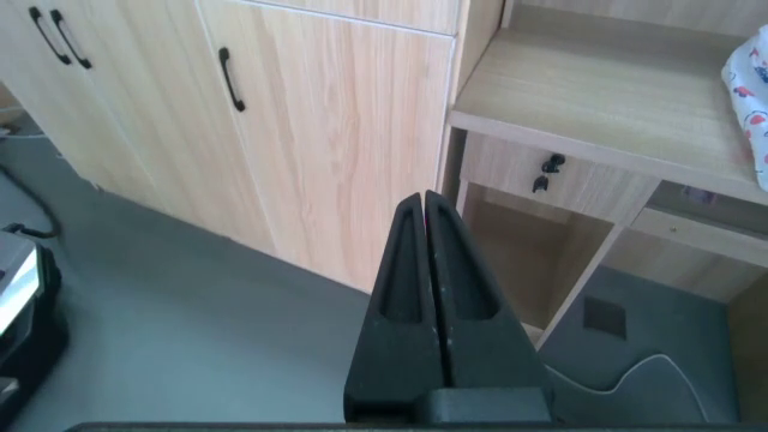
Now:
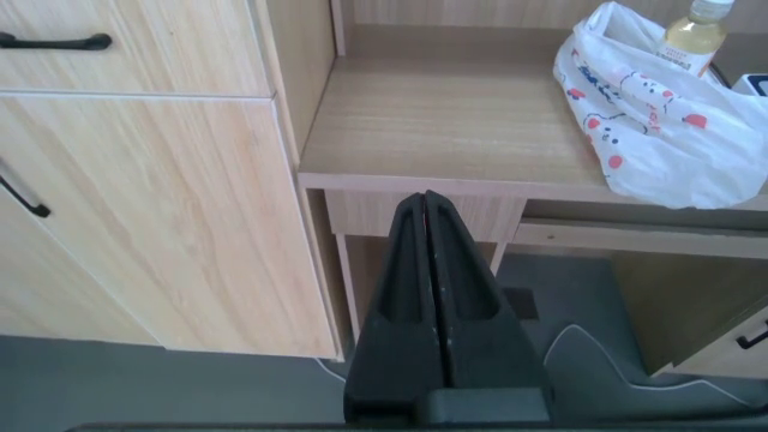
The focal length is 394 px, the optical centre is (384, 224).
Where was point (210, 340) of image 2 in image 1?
[317, 259]
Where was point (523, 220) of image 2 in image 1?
[649, 205]
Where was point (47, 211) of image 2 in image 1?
[243, 107]
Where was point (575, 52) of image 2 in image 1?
[755, 52]
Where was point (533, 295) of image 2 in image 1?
[627, 313]
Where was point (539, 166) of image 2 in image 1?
[683, 152]
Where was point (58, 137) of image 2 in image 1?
[276, 45]
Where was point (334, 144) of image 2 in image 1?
[485, 96]
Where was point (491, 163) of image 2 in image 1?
[633, 140]
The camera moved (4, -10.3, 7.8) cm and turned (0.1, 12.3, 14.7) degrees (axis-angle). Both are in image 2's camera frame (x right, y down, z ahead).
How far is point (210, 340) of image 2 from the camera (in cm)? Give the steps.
Same point in image 1: (317, 259)
Lens distortion: small
Corrected for the turn = (317, 259) rotated by (-0.1, -12.3, -14.7) degrees = (238, 290)
Disparity in y = 290 − 340 = -50 px
Pixels from centre = 290 − 224 = 66 px
Depth = (focal length × move down − pixels from centre × move ahead) / disparity = (394 × (-10.3) − 66 × 7.8) / (-50) = (-4058.2 − 514.8) / (-50) = -4573 / (-50) = 91.5 cm
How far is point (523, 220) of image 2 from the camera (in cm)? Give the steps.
Same point in image 1: (649, 205)
Lens distortion: small
Corrected for the turn = (649, 205) rotated by (-0.1, -12.3, -14.7) degrees = (529, 158)
Disparity in y = 158 − 220 = -62 px
Pixels from centre = 158 − 224 = -66 px
Depth = (focal length × move down − pixels from centre × move ahead) / disparity = (394 × (-10.3) − (-66) × 7.8) / (-62) = (-4058.2 − (-514.8)) / (-62) = -3543.4 / (-62) = 57.2 cm
